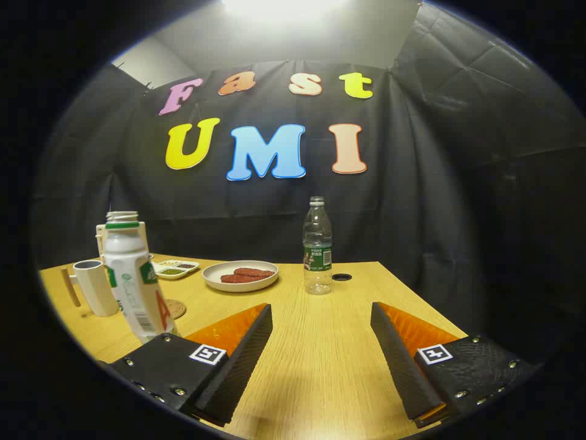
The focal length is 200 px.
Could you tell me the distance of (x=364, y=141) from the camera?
756mm

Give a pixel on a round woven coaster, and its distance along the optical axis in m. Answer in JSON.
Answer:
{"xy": [176, 308], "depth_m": 0.295}

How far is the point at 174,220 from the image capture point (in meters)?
0.868

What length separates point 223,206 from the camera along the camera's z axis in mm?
832

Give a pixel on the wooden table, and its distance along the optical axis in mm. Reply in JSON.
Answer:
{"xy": [320, 329], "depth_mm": 247}

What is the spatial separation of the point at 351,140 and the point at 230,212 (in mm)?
621

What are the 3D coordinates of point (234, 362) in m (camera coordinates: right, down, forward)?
(-0.031, 0.073, 0.066)

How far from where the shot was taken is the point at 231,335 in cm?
9.2

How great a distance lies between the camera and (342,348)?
0.193 m

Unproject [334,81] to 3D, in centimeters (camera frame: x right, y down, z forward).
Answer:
(17.1, -81.6, 77.0)

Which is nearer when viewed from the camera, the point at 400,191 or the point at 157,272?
the point at 157,272

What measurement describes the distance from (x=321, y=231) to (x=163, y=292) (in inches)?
15.80

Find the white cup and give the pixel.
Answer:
(96,287)

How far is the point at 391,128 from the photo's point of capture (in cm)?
71.2

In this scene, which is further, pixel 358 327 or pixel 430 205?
pixel 430 205

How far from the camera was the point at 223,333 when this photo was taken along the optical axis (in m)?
0.094

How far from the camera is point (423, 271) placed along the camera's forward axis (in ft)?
2.040

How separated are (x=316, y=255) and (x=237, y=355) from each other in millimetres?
312

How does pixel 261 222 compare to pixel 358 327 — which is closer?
pixel 358 327

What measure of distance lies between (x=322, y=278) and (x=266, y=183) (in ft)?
1.823
